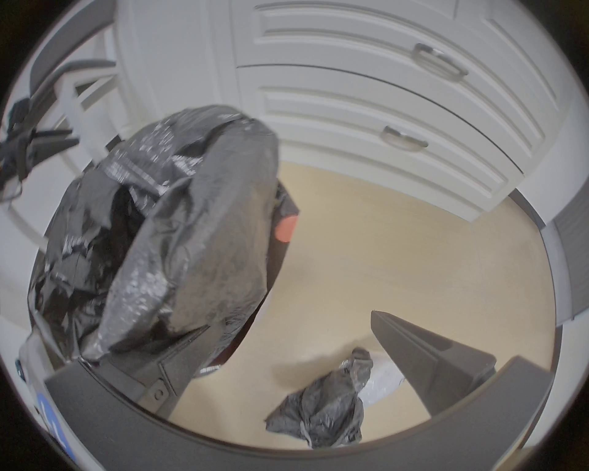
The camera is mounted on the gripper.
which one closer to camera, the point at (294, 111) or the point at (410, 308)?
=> the point at (410, 308)
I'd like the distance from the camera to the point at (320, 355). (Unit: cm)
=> 23.0 cm
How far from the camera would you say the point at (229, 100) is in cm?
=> 31.0 cm
